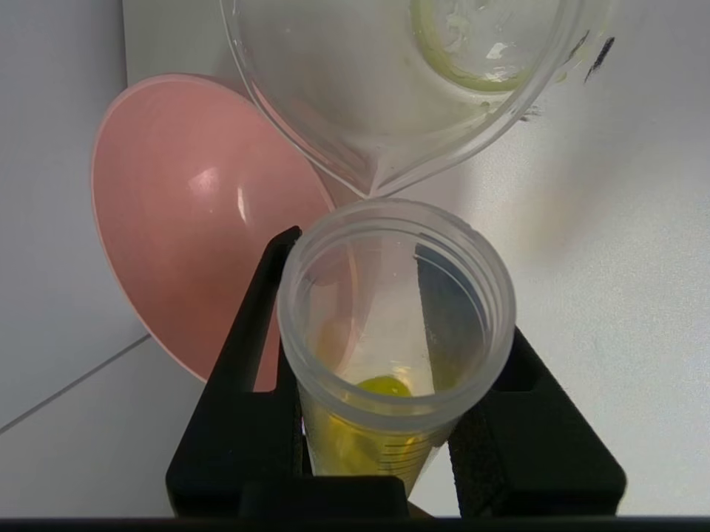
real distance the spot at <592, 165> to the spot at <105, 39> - 26.4 centimeters.
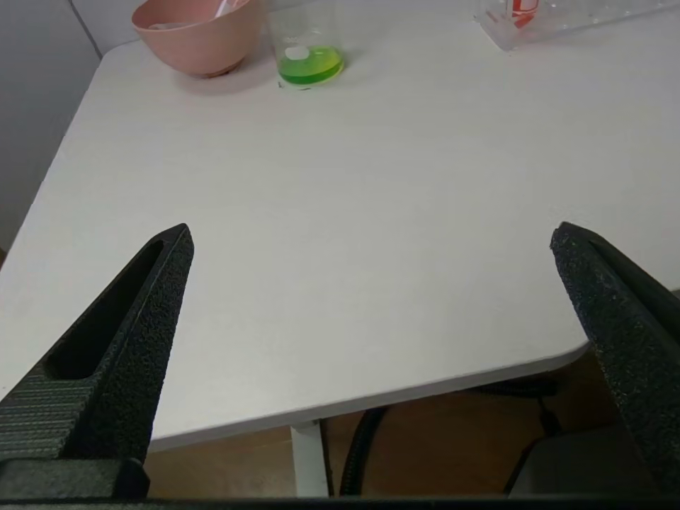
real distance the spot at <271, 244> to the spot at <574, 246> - 26.2 centimeters.
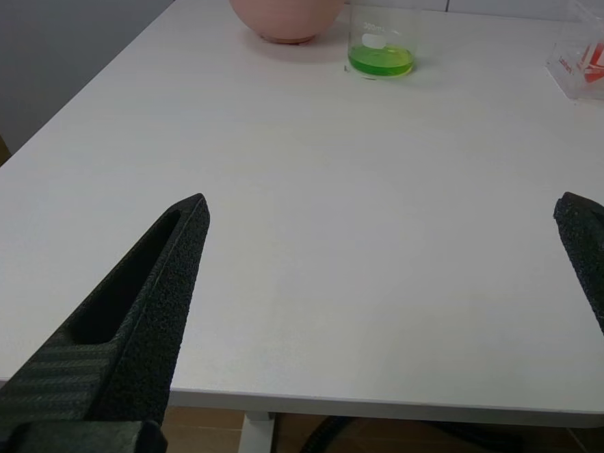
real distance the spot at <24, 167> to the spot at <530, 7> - 65.7 centimeters.
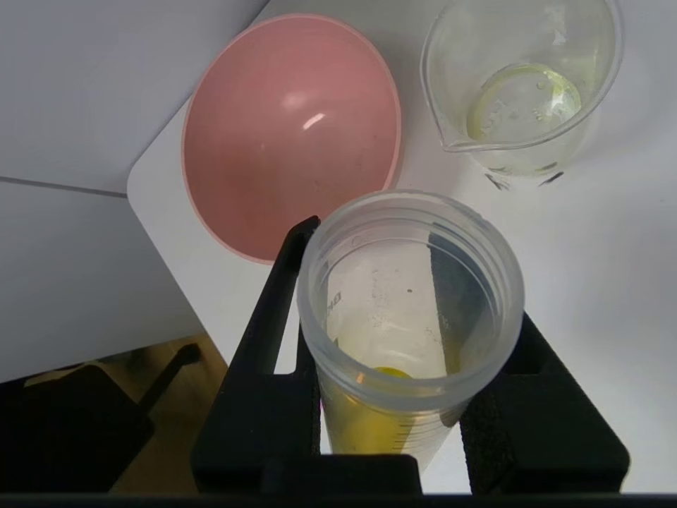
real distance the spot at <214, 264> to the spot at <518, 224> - 25.2 centimeters.
